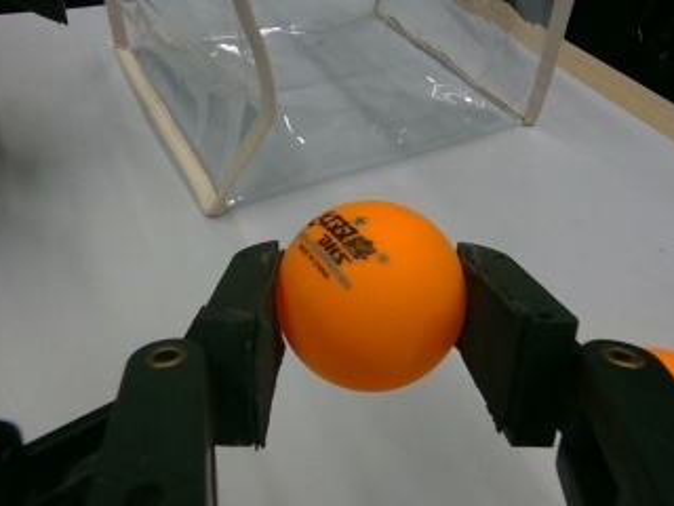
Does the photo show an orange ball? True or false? True.
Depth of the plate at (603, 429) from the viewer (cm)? No plate visible.
